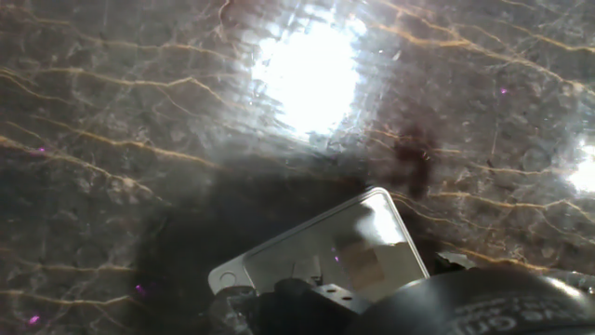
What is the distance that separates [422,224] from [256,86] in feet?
0.463

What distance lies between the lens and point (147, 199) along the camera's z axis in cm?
26.8

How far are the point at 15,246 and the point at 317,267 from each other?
19.2cm

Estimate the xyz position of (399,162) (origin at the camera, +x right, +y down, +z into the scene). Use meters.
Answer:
(0.062, -0.005, 0.274)

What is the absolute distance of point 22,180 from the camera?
0.263m

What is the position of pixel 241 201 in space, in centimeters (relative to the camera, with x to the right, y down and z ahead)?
(-4.0, 2.0, 27.1)

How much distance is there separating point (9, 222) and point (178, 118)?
0.411ft

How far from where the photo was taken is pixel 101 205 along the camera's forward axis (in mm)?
267

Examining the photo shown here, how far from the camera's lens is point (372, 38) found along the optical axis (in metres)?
0.266

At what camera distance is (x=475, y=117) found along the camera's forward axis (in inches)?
10.79

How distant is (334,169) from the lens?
0.894 ft

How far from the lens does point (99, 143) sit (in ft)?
0.864

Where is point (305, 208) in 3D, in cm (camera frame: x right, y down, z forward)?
(0.1, 2.5, 27.4)

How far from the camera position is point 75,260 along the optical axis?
0.885 ft

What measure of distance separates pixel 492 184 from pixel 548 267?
71 millimetres

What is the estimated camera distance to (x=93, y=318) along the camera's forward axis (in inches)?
10.79

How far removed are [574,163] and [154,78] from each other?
277 millimetres

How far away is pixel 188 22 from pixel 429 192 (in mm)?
187
